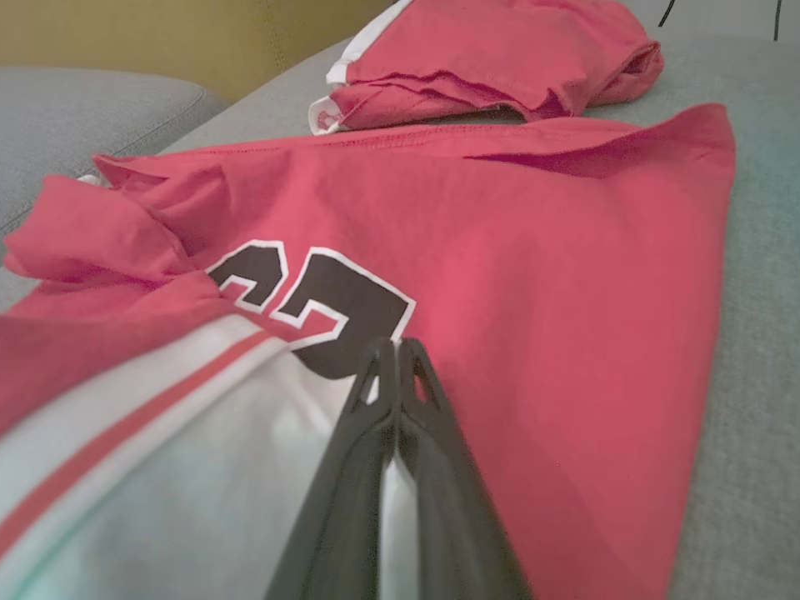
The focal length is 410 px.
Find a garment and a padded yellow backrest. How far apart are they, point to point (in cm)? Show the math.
Garment: at (544, 57), depth ≈ 21.1 cm
Padded yellow backrest: at (222, 44), depth ≈ 50.7 cm
Gap across the image ≈ 36.6 cm
Depth gap = 50.7 − 21.1 = 29.6 cm
Distance = √(gap across the image² + depth gap²) = √(36.6² + 29.6²) = 47.1 cm
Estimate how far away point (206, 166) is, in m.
0.162
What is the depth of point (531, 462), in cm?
10.6
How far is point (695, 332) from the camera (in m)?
0.121
